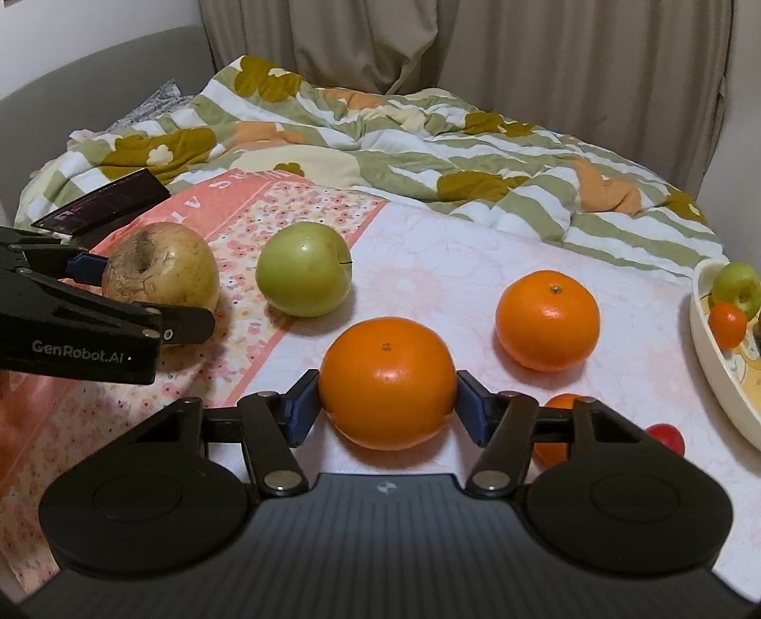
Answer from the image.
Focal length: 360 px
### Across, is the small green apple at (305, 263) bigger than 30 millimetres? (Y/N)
Y

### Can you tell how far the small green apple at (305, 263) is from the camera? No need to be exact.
~7 inches

